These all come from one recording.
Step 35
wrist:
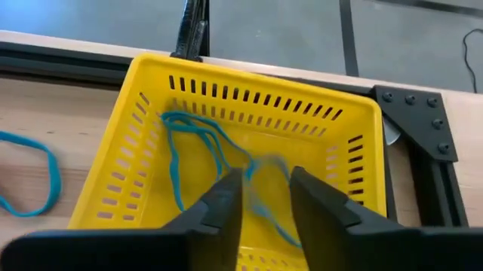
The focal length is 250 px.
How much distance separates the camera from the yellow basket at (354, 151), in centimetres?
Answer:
16.1 centimeters
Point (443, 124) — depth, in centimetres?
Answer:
19.3 centimeters
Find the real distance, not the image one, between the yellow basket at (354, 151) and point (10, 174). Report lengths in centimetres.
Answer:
23.1 centimeters
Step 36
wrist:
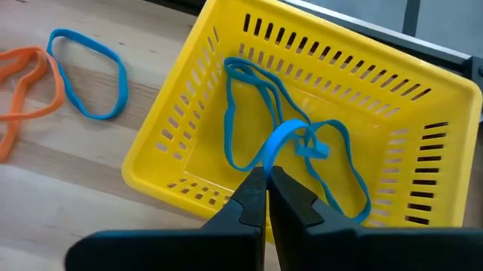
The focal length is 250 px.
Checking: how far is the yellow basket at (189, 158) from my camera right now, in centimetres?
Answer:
16.0 centimeters
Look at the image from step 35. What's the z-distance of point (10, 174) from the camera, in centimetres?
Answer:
16.4 centimeters
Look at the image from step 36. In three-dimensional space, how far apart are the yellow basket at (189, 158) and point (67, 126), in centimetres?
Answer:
8.3 centimeters
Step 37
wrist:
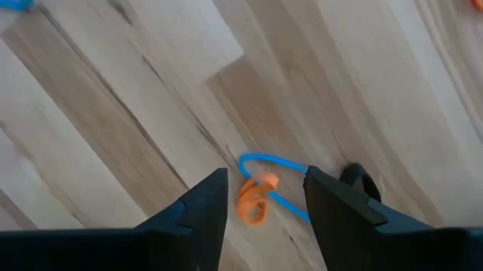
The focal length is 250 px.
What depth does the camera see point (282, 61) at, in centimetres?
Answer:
15.6 centimeters
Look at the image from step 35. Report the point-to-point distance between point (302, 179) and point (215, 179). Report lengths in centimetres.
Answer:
10.0 centimeters
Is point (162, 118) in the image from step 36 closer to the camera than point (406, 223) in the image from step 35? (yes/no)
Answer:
yes
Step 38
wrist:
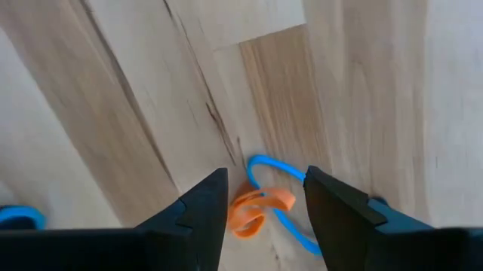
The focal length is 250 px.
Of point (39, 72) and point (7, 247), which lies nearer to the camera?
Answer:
point (7, 247)
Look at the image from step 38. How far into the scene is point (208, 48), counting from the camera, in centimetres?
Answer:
11.1 centimeters
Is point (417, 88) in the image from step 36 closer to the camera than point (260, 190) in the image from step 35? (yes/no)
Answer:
yes
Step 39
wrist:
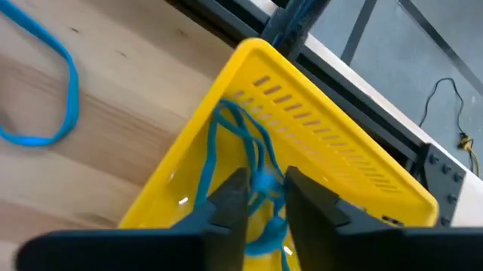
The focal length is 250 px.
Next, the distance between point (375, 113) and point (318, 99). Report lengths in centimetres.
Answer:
9.2 centimeters
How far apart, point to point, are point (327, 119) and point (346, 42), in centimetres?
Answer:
139.3 centimeters
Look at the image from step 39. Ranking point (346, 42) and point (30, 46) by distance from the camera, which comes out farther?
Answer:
point (346, 42)
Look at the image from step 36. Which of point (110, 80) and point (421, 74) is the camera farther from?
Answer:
point (110, 80)
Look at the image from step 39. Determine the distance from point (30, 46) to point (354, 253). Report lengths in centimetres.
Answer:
15.1 centimeters
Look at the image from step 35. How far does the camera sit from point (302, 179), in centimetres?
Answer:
9.0 centimeters
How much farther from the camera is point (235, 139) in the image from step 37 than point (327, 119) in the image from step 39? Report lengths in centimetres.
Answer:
5.2 centimeters
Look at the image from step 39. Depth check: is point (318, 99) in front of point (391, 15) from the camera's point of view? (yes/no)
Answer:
yes
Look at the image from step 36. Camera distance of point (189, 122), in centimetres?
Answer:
14.5 centimeters
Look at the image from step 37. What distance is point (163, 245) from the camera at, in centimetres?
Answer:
3.9 centimeters
